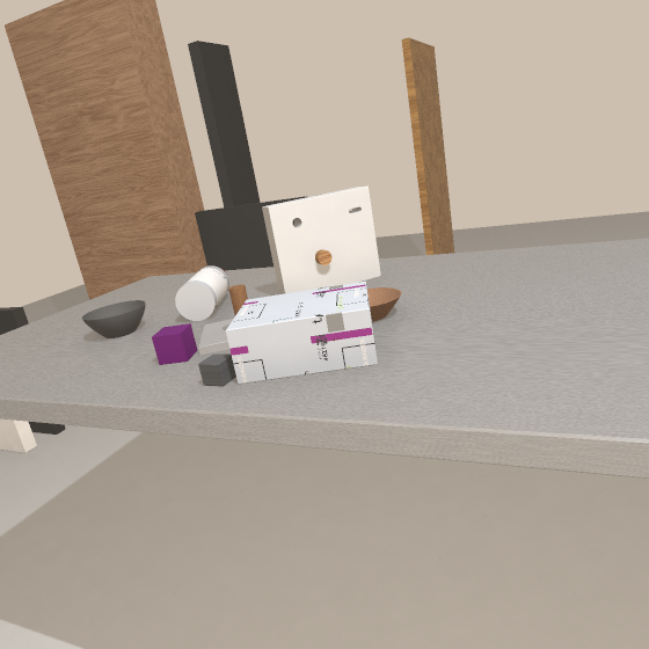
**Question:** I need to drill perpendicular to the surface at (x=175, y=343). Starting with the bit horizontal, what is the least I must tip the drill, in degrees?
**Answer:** Approximately 0 deg.

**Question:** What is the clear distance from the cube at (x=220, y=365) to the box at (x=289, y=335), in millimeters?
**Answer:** Approximately 5 millimeters.

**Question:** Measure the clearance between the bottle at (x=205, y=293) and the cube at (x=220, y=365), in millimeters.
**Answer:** Approximately 243 millimeters.

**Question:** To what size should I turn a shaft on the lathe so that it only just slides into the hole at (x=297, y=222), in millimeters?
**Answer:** Approximately 15 millimeters.

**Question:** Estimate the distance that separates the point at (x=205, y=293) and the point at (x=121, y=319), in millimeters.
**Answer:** Approximately 125 millimeters.

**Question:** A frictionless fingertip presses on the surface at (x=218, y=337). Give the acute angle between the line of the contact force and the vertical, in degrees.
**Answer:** Approximately 1 deg.

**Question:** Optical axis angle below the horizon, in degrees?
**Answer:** Approximately 17 deg.

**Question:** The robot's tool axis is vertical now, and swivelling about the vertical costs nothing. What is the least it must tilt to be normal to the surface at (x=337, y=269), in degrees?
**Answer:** Approximately 90 deg.

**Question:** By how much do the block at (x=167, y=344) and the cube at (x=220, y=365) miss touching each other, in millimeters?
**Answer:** Approximately 79 millimeters.

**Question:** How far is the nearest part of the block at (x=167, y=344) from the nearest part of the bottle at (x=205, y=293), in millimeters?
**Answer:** Approximately 138 millimeters.

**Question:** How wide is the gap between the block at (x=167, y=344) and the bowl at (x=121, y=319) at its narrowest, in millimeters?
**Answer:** Approximately 138 millimeters.

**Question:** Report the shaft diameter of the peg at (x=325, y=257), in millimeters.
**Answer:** Approximately 23 millimeters.

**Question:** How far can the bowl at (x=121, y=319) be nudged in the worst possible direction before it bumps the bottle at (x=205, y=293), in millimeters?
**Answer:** Approximately 49 millimeters.

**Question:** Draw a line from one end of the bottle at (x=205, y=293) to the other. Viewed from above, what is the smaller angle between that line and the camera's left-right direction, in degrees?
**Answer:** Approximately 89 deg.

